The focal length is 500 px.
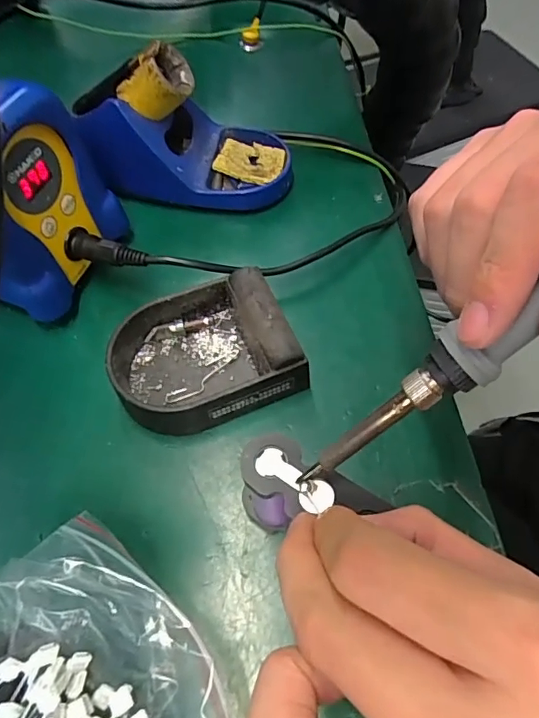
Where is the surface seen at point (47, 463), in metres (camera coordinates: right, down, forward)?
(-0.117, 0.055, 0.278)

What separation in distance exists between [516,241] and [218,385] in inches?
7.62

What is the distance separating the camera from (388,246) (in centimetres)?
34.4

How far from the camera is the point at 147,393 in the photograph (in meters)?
0.291

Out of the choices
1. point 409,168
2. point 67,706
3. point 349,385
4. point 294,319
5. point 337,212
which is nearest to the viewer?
point 67,706

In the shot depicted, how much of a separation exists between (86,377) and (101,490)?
0.237ft

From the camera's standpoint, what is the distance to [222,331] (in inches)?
12.13

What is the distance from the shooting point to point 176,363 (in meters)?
0.300

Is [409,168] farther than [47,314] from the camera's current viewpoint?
Yes

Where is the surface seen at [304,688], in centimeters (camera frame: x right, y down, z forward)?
(0.9, 7.9, 12.3)

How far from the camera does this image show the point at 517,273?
0.131 meters

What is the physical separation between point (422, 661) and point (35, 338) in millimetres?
281

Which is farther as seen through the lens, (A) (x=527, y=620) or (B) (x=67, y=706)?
(B) (x=67, y=706)

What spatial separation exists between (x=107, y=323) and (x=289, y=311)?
115 mm

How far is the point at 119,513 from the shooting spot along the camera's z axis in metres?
0.265

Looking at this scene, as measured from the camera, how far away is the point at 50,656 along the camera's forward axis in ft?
0.581

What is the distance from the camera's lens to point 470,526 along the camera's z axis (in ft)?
0.831

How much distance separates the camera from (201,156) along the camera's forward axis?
1.197ft

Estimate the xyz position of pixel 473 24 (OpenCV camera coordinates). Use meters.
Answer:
(0.343, -0.562, 0.780)

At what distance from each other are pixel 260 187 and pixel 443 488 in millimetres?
237

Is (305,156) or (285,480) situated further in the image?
(305,156)

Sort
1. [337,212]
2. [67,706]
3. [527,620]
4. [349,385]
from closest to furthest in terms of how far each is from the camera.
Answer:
1. [527,620]
2. [67,706]
3. [349,385]
4. [337,212]

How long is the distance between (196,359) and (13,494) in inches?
4.54
